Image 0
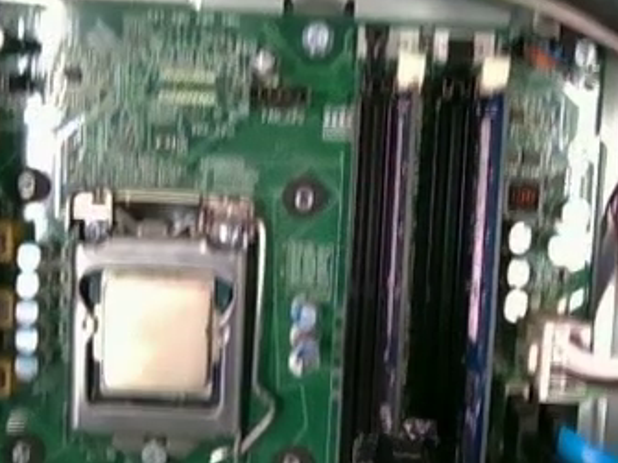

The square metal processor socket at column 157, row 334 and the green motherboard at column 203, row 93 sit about 66 mm from each other.
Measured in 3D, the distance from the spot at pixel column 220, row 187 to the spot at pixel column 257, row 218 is 13 mm.
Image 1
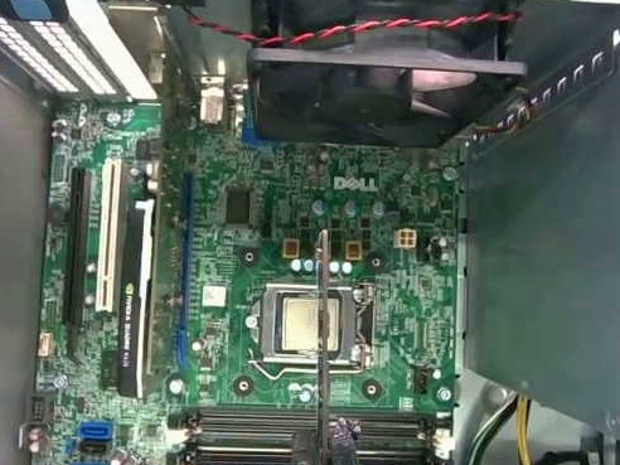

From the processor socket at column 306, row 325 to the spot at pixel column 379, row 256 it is 60 mm.
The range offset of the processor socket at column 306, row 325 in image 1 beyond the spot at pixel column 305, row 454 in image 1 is 149 mm.
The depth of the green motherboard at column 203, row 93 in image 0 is 197 mm.
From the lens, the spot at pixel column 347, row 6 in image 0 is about 201 mm away.
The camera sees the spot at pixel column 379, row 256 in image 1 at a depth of 300 mm.
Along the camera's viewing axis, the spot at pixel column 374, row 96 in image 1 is 193 mm out.
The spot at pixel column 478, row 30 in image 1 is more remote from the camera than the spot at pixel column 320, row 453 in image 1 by 28 mm.
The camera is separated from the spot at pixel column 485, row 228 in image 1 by 289 mm.
